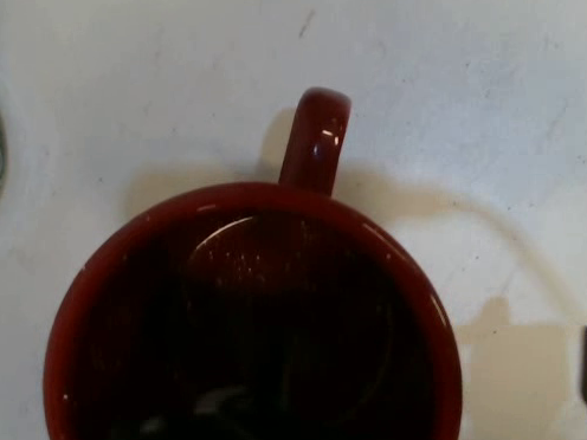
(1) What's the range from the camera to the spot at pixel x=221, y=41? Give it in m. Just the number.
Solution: 0.248
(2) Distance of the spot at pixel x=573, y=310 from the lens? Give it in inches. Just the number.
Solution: 9.7
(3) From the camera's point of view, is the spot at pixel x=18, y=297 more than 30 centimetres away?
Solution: No
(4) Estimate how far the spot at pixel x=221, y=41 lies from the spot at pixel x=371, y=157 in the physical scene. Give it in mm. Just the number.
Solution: 65
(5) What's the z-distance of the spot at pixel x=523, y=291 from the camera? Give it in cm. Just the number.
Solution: 24.6
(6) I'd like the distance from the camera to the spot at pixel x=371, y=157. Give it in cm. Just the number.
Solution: 24.7
